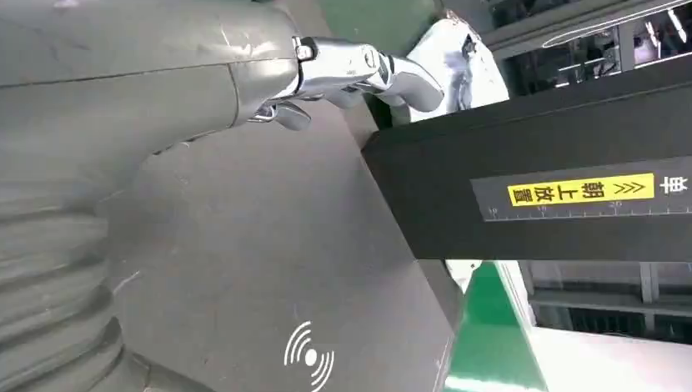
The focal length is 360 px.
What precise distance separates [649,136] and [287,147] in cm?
21.8

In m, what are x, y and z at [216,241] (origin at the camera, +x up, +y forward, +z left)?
(-0.024, 0.191, 0.069)

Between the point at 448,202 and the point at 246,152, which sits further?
the point at 448,202

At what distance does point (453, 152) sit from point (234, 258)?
171 mm

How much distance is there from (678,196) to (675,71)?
7.5cm

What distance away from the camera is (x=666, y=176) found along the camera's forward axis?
0.21m

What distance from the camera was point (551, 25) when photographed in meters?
1.90

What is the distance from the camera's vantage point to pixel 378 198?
1.066ft

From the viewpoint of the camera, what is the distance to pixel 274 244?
8.79 inches

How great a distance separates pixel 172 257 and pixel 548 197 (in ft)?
0.80

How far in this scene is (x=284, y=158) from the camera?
9.42 inches

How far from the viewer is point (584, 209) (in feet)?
0.80

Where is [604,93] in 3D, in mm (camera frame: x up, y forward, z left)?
(60, 204, -150)

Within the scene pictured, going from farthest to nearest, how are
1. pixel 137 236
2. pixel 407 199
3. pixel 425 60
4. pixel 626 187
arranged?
pixel 425 60 > pixel 407 199 > pixel 626 187 > pixel 137 236

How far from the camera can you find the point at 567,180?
0.781 feet

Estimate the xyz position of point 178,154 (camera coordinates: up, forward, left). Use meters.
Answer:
(0.021, 0.180, 0.084)

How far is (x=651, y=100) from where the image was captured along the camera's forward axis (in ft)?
0.62

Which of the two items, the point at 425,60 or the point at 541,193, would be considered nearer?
the point at 541,193

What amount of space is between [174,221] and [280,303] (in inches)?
3.32

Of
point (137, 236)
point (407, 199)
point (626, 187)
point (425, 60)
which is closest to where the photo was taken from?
point (137, 236)

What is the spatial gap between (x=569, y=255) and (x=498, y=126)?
123 mm

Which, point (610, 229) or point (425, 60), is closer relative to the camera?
point (610, 229)

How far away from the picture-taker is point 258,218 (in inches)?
8.50
